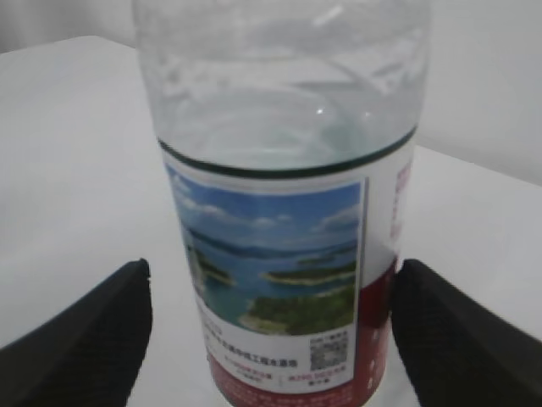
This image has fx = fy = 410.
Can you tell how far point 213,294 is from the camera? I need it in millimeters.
roughly 107mm
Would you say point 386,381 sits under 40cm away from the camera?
yes
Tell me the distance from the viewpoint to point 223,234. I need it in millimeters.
roughly 93mm
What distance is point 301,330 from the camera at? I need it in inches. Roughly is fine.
roughly 4in
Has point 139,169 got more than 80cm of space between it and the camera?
no
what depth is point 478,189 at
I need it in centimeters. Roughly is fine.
roughly 29cm
